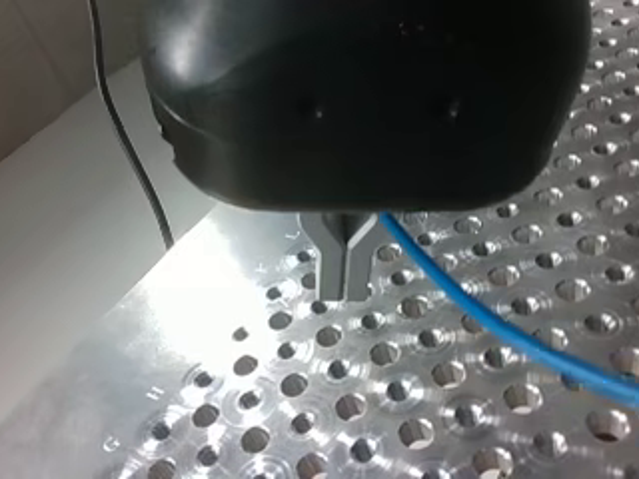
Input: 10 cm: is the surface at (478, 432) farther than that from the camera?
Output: yes
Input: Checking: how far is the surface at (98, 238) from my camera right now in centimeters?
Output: about 166 cm
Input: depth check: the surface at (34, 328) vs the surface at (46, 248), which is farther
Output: the surface at (46, 248)
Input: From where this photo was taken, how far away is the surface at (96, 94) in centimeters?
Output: about 255 cm
